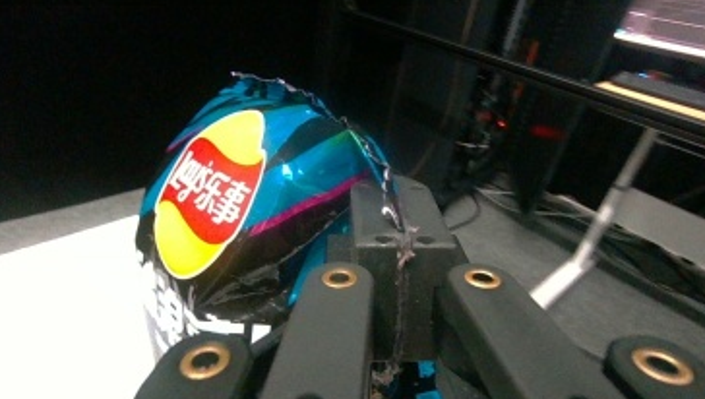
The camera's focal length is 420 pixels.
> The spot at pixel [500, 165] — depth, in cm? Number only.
209
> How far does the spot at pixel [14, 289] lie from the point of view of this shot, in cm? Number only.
46
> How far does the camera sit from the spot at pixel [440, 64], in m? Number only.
1.41
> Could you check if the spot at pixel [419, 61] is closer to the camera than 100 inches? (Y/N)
Y
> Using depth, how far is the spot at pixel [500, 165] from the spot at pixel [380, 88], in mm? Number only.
865
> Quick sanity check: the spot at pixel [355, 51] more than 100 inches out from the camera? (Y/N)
N
